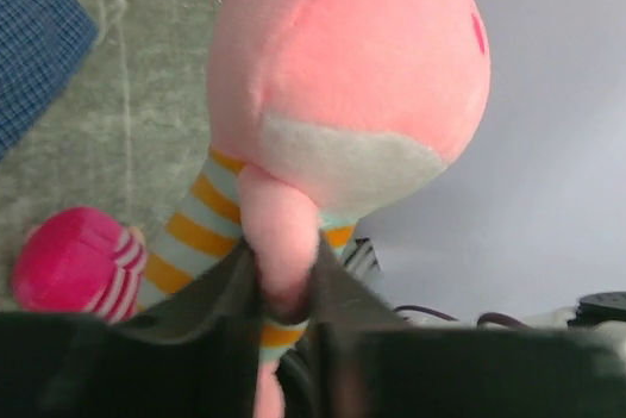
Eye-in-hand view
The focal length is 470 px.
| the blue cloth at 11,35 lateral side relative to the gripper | left |
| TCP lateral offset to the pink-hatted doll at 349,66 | 1.6 cm to the right |
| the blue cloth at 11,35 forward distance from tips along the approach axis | 21.4 cm |
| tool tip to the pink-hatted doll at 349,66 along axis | 0.9 cm |
